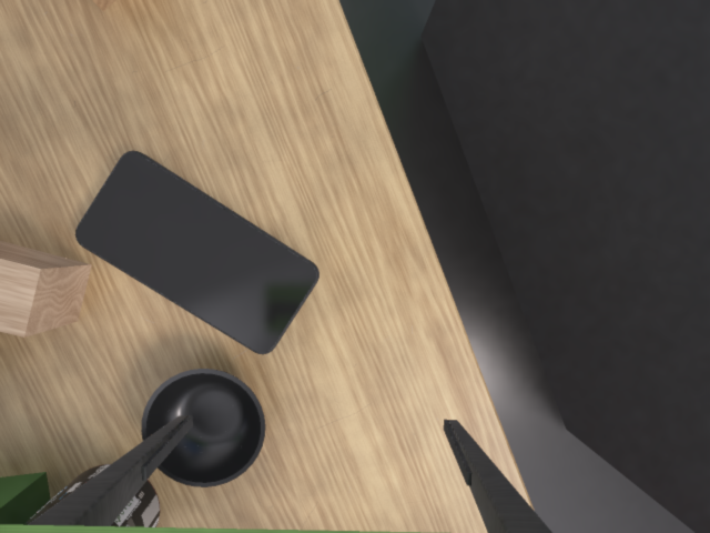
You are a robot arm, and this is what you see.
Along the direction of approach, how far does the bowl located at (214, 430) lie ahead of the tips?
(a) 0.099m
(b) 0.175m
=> a
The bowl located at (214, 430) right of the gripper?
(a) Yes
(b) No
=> b
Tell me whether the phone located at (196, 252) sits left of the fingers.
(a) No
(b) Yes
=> b
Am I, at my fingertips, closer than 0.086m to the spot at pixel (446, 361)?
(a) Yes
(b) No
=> b
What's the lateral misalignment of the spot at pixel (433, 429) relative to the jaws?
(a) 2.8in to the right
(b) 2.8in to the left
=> a
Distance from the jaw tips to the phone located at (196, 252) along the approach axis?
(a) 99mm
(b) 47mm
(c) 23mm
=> a
